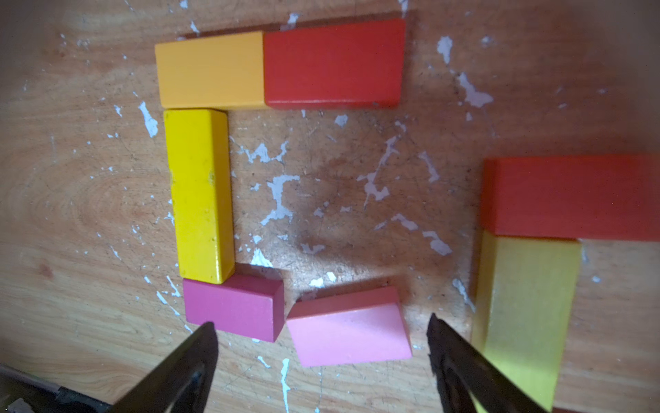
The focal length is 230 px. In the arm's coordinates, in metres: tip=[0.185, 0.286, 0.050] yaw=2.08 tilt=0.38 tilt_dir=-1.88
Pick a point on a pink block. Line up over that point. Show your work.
Pink block: pixel (348, 332)
Going straight down, the gripper lands at: (342, 285)
Gap right in the image ≈ 0.006 m
Gap up in the image ≈ -0.017 m
Image right, in the arm's axes = (cos(yaw), sin(yaw)) = (cos(2.08), sin(2.08)) = (-0.487, 0.873)
Image up, in the arm's axes = (-sin(yaw), cos(yaw)) = (-0.873, -0.487)
Move = gap right · image right + gap up · image up = 0.006 · (-0.487, 0.873) + (-0.017) · (-0.873, -0.487) = (0.012, 0.014) m
Goal = tip + move = (0.185, 0.286) + (0.012, 0.014) = (0.197, 0.300) m
Distance to move = √(0.012² + 0.014²) = 0.018 m
Lined up already (within 0.02 m)? 0.018 < 0.02, so yes
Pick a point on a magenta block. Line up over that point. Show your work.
Magenta block: pixel (231, 307)
Going straight down, the gripper lands at: (342, 285)
Gap right in the image ≈ -0.062 m
Gap up in the image ≈ -0.015 m
Image right, in the arm's axes = (cos(yaw), sin(yaw)) = (cos(2.08), sin(2.08)) = (-0.487, 0.873)
Image up, in the arm's axes = (-sin(yaw), cos(yaw)) = (-0.873, -0.487)
Move = gap right · image right + gap up · image up = -0.062 · (-0.487, 0.873) + (-0.015) · (-0.873, -0.487) = (0.043, -0.047) m
Goal = tip + move = (0.185, 0.286) + (0.043, -0.047) = (0.228, 0.239) m
Distance to move = √(0.043² + (-0.047)²) = 0.064 m
Lined up already (within 0.02 m)? 0.064 ≥ 0.02, so no
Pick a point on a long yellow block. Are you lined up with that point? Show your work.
Long yellow block: pixel (199, 194)
Going straight down, the gripper lands at: (342, 285)
Gap right in the image ≈ -0.078 m
Gap up in the image ≈ 0.047 m
Image right, in the arm's axes = (cos(yaw), sin(yaw)) = (cos(2.08), sin(2.08)) = (-0.487, 0.873)
Image up, in the arm's axes = (-sin(yaw), cos(yaw)) = (-0.873, -0.487)
Move = gap right · image right + gap up · image up = -0.078 · (-0.487, 0.873) + 0.047 · (-0.873, -0.487) = (-0.003, -0.091) m
Goal = tip + move = (0.185, 0.286) + (-0.003, -0.091) = (0.182, 0.195) m
Distance to move = √((-0.003)² + (-0.091)²) = 0.091 m
Lined up (within 0.02 m)? 0.091 ≥ 0.02, so no
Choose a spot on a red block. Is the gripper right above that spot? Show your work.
Red block: pixel (333, 62)
Going straight down, the gripper lands at: (342, 285)
Gap right in the image ≈ -0.003 m
Gap up in the image ≈ 0.103 m
Image right, in the arm's axes = (cos(yaw), sin(yaw)) = (cos(2.08), sin(2.08)) = (-0.487, 0.873)
Image up, in the arm's axes = (-sin(yaw), cos(yaw)) = (-0.873, -0.487)
Move = gap right · image right + gap up · image up = -0.003 · (-0.487, 0.873) + 0.103 · (-0.873, -0.487) = (-0.088, -0.053) m
Goal = tip + move = (0.185, 0.286) + (-0.088, -0.053) = (0.097, 0.233) m
Distance to move = √((-0.088)² + (-0.053)²) = 0.103 m
Lined up (within 0.02 m)? 0.103 ≥ 0.02, so no
